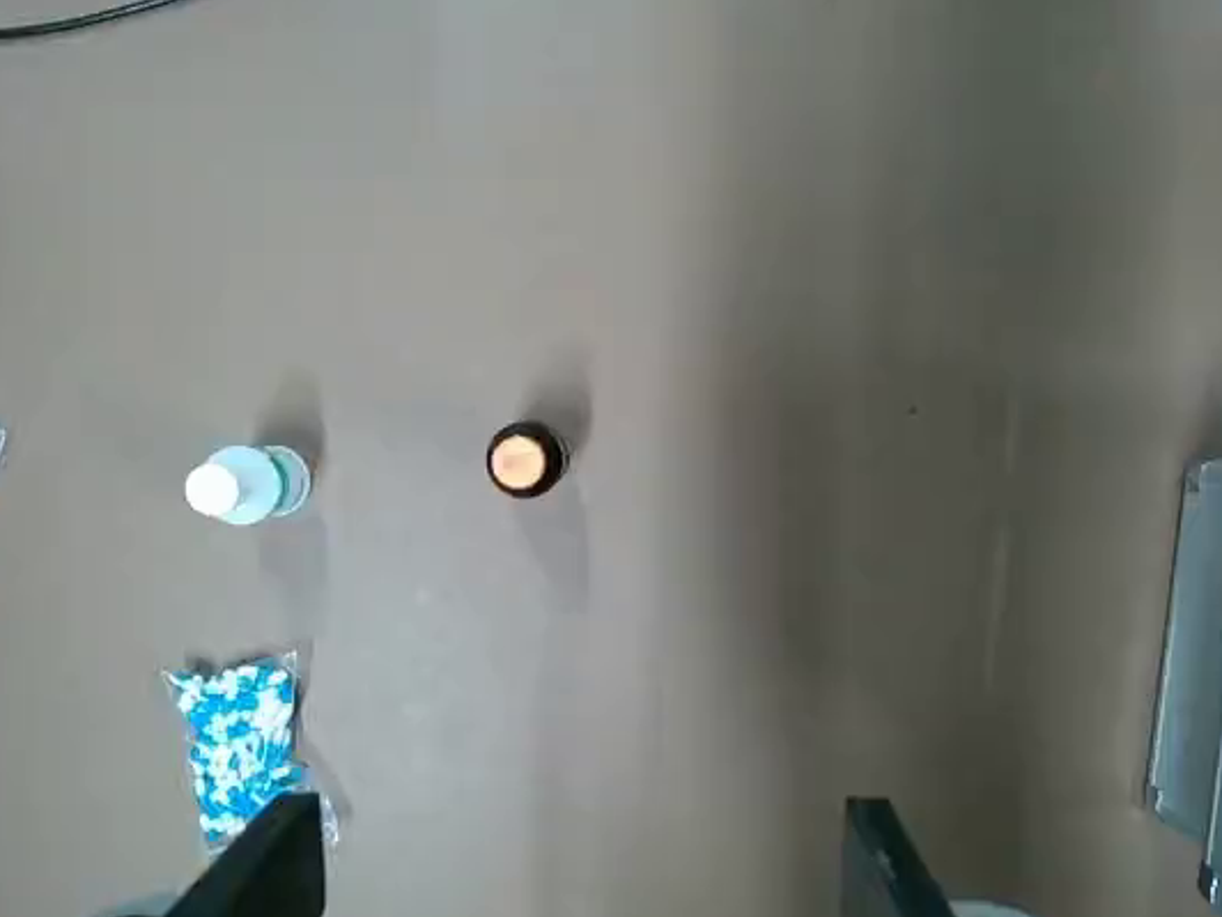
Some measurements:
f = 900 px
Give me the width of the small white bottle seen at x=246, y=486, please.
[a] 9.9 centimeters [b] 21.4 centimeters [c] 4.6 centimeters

c

